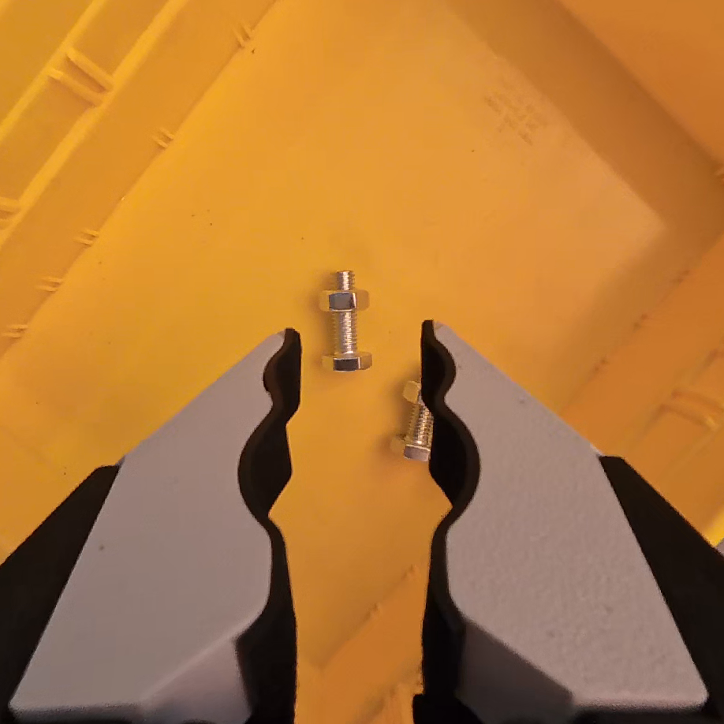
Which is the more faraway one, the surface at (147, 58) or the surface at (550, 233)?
The surface at (550, 233)
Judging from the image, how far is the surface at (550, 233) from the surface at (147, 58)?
Around 6.0 inches
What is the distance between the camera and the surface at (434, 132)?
Around 9.6 inches
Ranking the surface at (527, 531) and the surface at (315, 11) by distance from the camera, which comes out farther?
The surface at (315, 11)
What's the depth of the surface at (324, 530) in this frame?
Around 10.4 inches
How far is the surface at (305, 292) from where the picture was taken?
Around 9.8 inches
